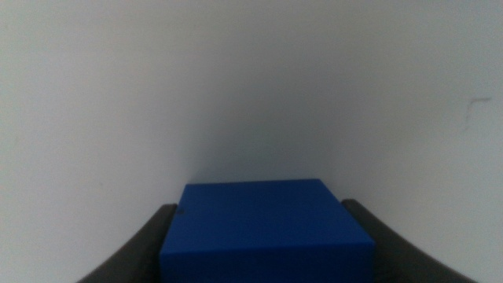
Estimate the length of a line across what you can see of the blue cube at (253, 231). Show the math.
Real size ≈ 5.2 cm
Edges: (169, 231), (364, 231)
Apparent size = 364 − 169 = 195 px
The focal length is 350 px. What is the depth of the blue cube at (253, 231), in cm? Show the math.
Distance from the camera = focal length × real size / apparent size = 350 × 5.2 / 195 = 9.3 cm
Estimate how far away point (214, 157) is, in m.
0.129
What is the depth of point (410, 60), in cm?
13.1
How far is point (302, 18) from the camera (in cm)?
12.5
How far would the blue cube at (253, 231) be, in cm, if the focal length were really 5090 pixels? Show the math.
Distance from the camera = focal length × real size / apparent size = 5090 × 5.2 / 195 = 135.7 cm
